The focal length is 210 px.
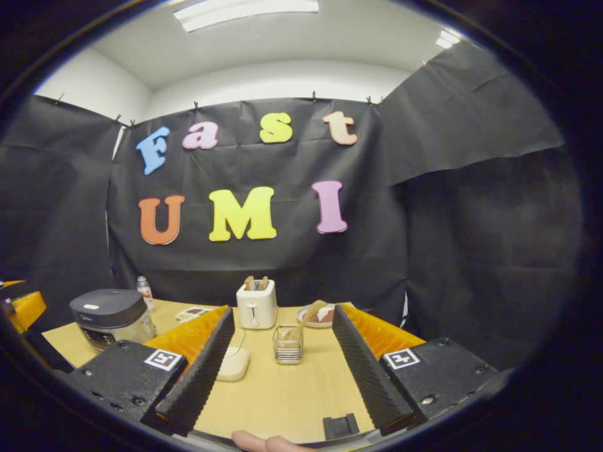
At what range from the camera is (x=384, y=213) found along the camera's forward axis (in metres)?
1.08

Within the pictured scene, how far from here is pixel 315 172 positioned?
1.11m

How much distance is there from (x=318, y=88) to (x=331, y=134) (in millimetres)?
597

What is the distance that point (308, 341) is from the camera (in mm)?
536

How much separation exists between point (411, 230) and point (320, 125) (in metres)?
0.92

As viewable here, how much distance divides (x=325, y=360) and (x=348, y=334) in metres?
0.45

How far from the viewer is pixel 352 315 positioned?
0.432 ft

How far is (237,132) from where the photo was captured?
1082 mm

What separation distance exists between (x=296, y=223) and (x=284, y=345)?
72.9 cm

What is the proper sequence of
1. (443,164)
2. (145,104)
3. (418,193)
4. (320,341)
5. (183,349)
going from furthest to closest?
(145,104), (418,193), (443,164), (320,341), (183,349)

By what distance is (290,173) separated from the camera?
1104mm

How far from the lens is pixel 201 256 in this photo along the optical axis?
0.96 m

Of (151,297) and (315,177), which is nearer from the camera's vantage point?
(151,297)

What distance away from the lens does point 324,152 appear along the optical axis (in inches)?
44.11

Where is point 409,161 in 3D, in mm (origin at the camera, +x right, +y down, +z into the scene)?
(604, -398, 942)

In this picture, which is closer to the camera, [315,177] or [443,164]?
[443,164]

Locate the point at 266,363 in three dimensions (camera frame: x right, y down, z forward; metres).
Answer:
(-0.081, 0.411, 0.406)

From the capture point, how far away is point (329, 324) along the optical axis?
0.63 metres

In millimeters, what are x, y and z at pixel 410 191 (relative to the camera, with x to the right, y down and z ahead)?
(633, -223, 1028)

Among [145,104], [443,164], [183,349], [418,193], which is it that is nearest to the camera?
[183,349]

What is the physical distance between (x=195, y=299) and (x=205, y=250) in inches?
12.50

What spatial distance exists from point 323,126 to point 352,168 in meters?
0.39

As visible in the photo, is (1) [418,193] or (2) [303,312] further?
(1) [418,193]
